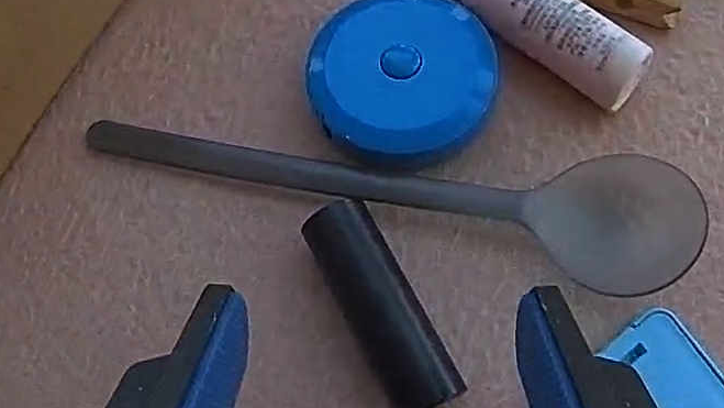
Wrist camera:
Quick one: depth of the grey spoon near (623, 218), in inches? 5.9 in
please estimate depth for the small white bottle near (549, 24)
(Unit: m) 0.166 m
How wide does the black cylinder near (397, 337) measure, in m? 0.015 m
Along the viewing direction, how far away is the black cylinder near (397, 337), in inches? 5.4 in
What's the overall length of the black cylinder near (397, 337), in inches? 1.9 in
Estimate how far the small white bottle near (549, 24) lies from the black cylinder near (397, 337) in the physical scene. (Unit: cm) 8.5 cm
